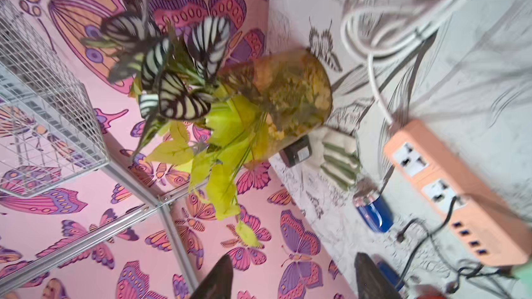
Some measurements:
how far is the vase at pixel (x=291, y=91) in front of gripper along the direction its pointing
26.7 cm
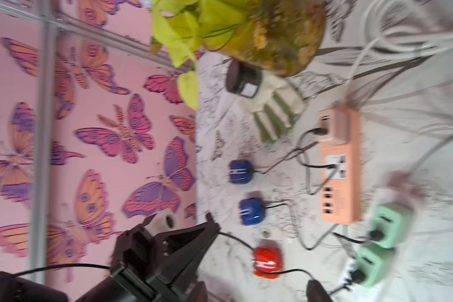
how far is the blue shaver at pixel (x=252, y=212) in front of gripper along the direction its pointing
31.8 cm
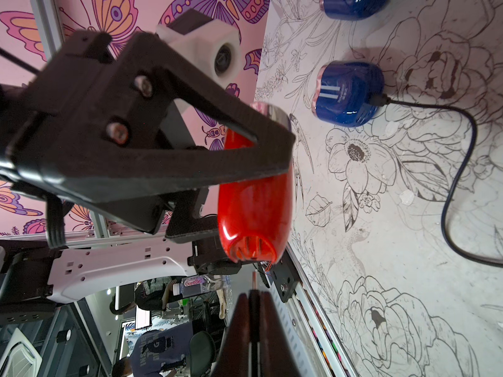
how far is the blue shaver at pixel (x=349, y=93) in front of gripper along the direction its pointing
14.5 cm
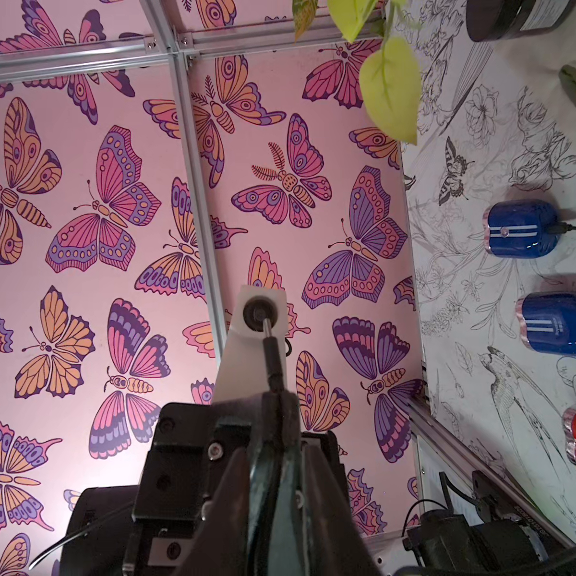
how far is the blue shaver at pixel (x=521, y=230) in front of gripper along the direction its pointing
24.6 cm
